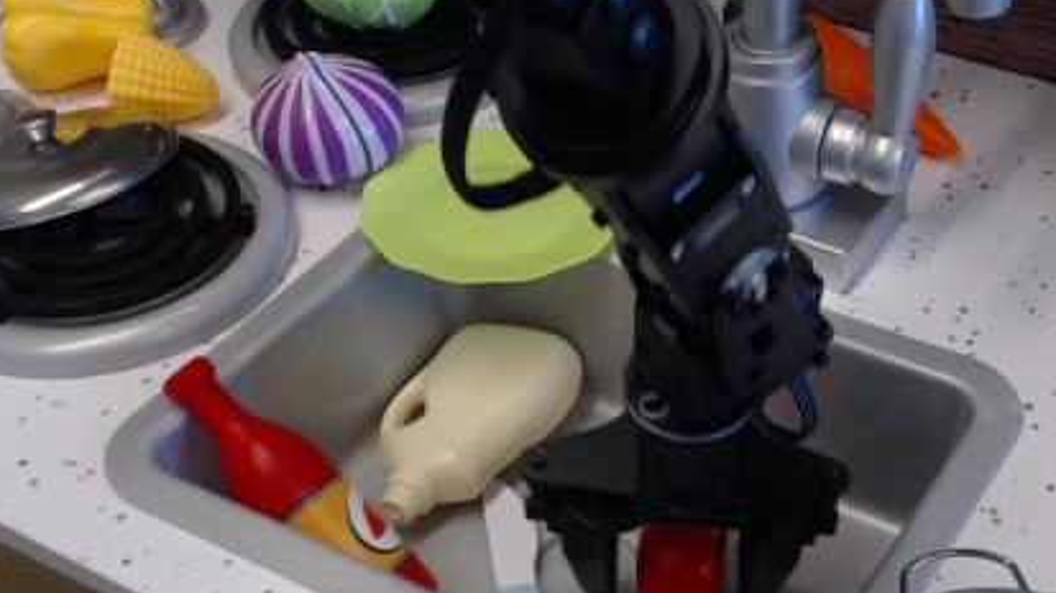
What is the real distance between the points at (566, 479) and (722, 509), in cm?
5.2
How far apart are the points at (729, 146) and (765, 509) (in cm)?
17.0
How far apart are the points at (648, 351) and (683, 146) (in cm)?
12.3
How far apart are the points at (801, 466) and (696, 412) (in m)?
0.067
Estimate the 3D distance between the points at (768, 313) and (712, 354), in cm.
2.2
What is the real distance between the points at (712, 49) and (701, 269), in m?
0.064
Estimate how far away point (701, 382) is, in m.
0.415
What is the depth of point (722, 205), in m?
0.353
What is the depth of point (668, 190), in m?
0.344
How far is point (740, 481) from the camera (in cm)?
48.0
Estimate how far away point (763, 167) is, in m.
0.354
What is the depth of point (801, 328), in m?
0.415
